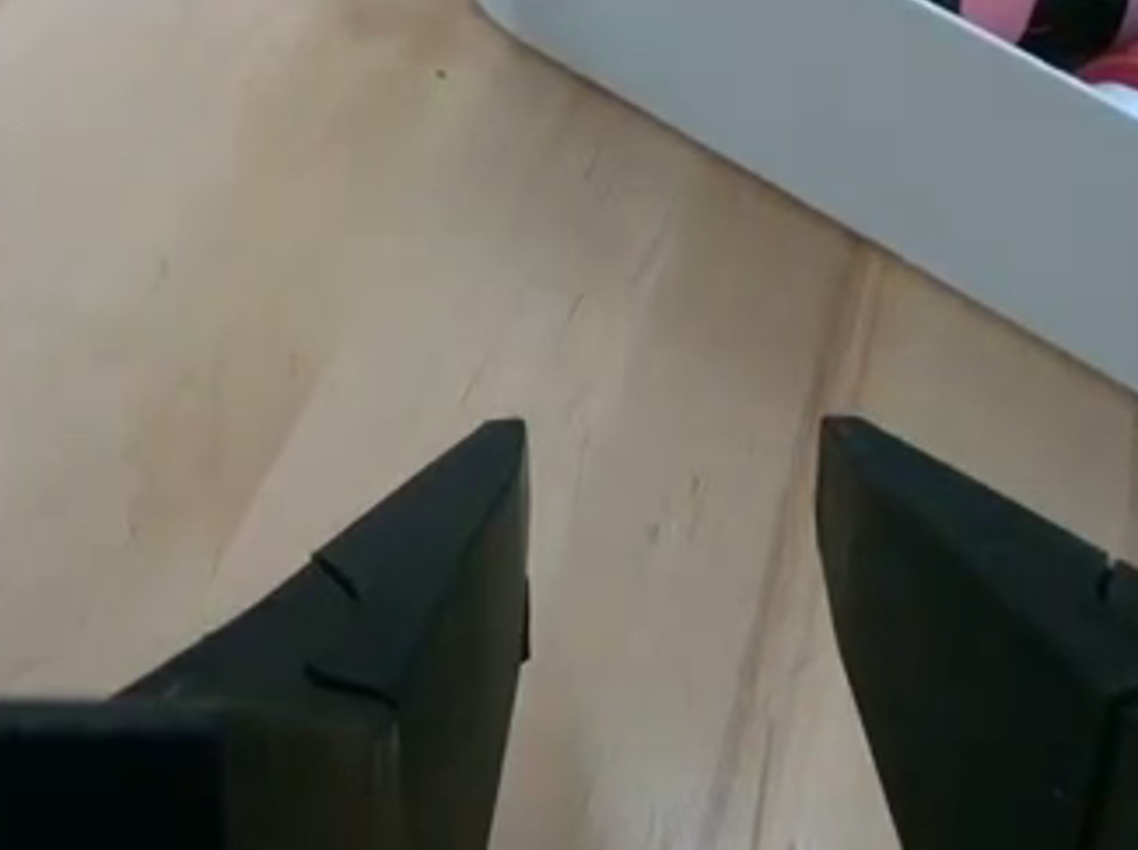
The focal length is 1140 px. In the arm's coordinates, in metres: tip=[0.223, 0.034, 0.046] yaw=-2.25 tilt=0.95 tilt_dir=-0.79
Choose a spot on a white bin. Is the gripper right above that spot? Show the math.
White bin: pixel (919, 148)
Going straight down, the gripper lands at: (581, 641)
Gap right in the picture ≈ 0.050 m
Gap up in the picture ≈ 0.071 m
Picture right, in the arm's axes = (cos(yaw), sin(yaw)) = (cos(-2.25), sin(-2.25)) = (-0.628, -0.778)
Picture up, in the arm's axes = (-sin(yaw), cos(yaw)) = (0.778, -0.628)
Move = gap right × picture right + gap up × picture up = 0.050 × (-0.628, -0.778) + 0.071 × (0.778, -0.628) = (0.024, -0.083) m
Goal = tip + move = (0.223, 0.034) + (0.024, -0.083) = (0.247, -0.049) m
Distance to move = √(0.024² + (-0.083)²) = 0.086 m
Lined up (within 0.02 m)? 0.086 ≥ 0.02, so no
